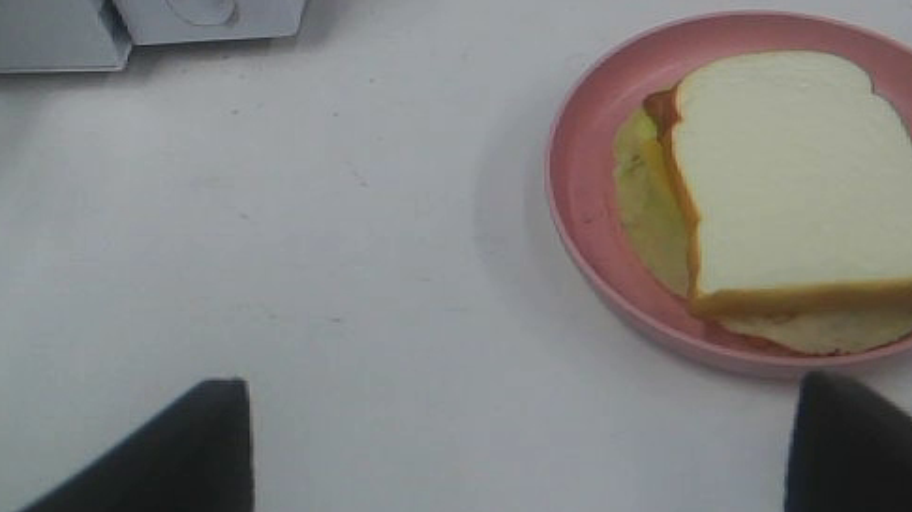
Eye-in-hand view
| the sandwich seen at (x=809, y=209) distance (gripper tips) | 0.290 m |
